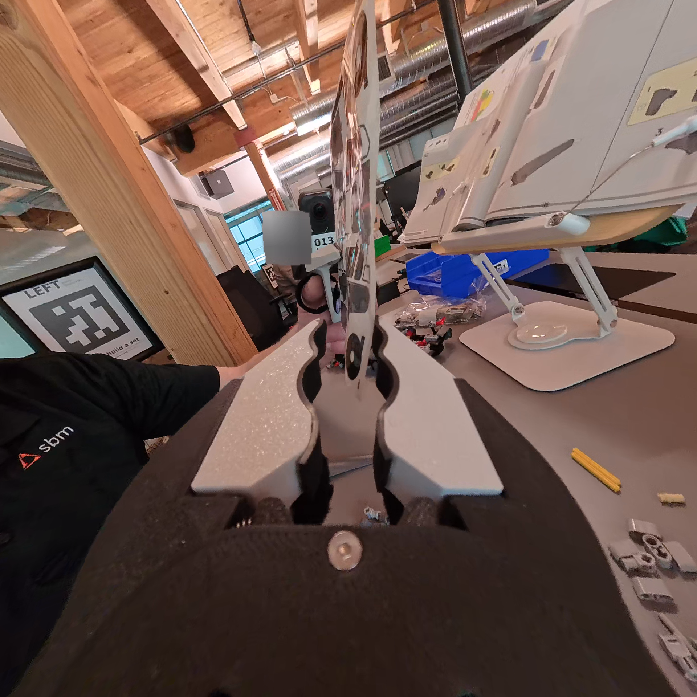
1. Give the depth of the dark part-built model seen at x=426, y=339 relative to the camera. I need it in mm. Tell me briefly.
That's 503 mm.
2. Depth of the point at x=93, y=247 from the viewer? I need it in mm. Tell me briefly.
3694 mm from the camera.
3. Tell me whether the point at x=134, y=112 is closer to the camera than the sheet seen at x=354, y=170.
No
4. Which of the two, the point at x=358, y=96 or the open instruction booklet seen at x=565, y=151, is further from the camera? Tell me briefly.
Farther: the open instruction booklet seen at x=565, y=151
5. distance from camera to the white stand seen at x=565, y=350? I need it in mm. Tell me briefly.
About 376 mm.
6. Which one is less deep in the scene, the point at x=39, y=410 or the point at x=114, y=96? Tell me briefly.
the point at x=39, y=410
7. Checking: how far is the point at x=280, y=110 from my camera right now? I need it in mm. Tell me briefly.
Looks like 4601 mm.
